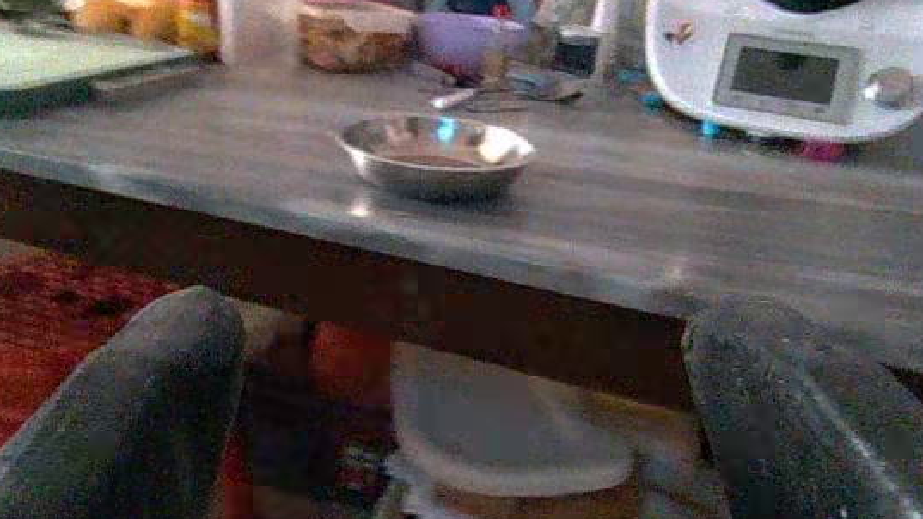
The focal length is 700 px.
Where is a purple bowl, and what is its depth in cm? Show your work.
Pixel: (454, 40)
Endpoints: (467, 75), (473, 17)
Size in pixels = sqrt((473 - 467)**2 + (75 - 17)**2) = 58 px
True size ~ 6.9 cm
Distance = focal length * true size / size in pixels = 700 * 6.9 / 58 = 83.3 cm
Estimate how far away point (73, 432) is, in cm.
6.5
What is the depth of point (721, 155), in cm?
59.0
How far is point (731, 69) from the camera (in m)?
0.653
